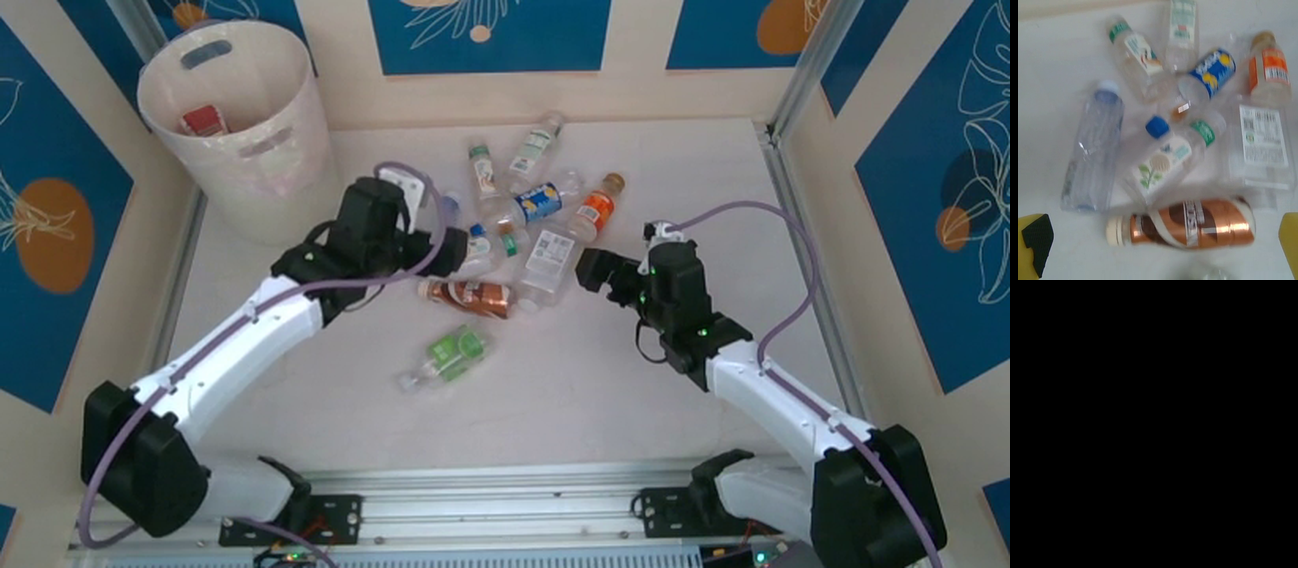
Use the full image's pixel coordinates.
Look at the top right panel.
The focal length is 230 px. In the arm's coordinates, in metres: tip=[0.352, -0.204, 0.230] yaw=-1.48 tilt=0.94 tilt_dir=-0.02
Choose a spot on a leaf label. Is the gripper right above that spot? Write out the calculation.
Leaf label: pixel (1161, 158)
Going straight down, the gripper lands at: (1141, 247)
Error right in the picture ~ 0.017 m
Error up in the picture ~ 0.092 m
Picture right, in the arm's axes = (cos(yaw), sin(yaw)) = (cos(-1.48), sin(-1.48)) = (0.091, -0.996)
Picture up, in the arm's axes = (-sin(yaw), cos(yaw)) = (0.996, 0.091)
Move = error right * picture right + error up * picture up = 0.017 * (0.091, -0.996) + 0.092 * (0.996, 0.091) = (0.093, -0.009) m
Goal = tip + move = (0.352, -0.204) + (0.093, -0.009) = (0.445, -0.213) m
Length of the move = sqrt(0.093**2 + (-0.009)**2) = 0.093 m
Lined up (within 0.02 m)? 0.093 >= 0.02, so no
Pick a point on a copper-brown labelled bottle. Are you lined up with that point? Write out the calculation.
Copper-brown labelled bottle: pixel (1190, 224)
Going straight down, the gripper lands at: (1141, 247)
Error right in the picture ~ 0.049 m
Error up in the picture ~ 0.021 m
Picture right, in the arm's axes = (cos(yaw), sin(yaw)) = (cos(-1.48), sin(-1.48)) = (0.091, -0.996)
Picture up, in the arm's axes = (-sin(yaw), cos(yaw)) = (0.996, 0.091)
Move = error right * picture right + error up * picture up = 0.049 * (0.091, -0.996) + 0.021 * (0.996, 0.091) = (0.025, -0.047) m
Goal = tip + move = (0.352, -0.204) + (0.025, -0.047) = (0.377, -0.251) m
Length of the move = sqrt(0.025**2 + (-0.047)**2) = 0.053 m
Lined up (within 0.02 m)? 0.053 >= 0.02, so no
